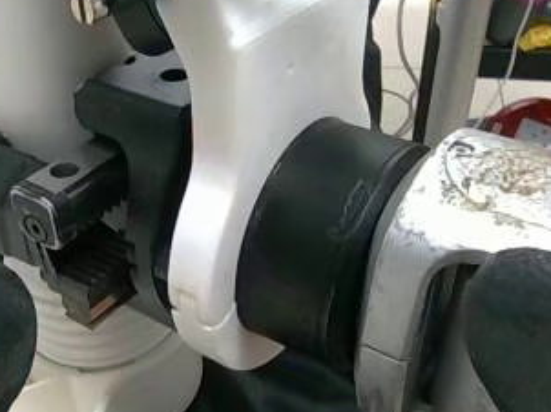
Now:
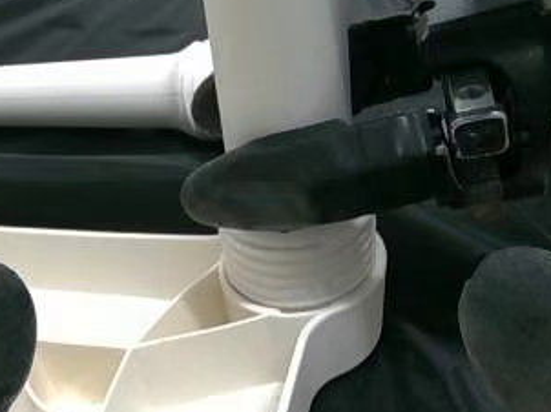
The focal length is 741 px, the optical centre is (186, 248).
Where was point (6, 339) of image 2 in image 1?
on the gripper
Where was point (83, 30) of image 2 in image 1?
out of view
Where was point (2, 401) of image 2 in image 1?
on the gripper
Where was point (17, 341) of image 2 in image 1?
on the gripper
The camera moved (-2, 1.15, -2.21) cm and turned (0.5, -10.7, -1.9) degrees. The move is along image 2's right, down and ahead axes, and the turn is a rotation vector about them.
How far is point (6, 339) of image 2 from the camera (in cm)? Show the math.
Same point in image 1: it moves with the camera, so can't triangulate
Estimated depth: about 9.0 cm
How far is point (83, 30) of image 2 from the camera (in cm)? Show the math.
Same point in image 1: out of view, so can't triangulate
Estimated depth: about 53.5 cm
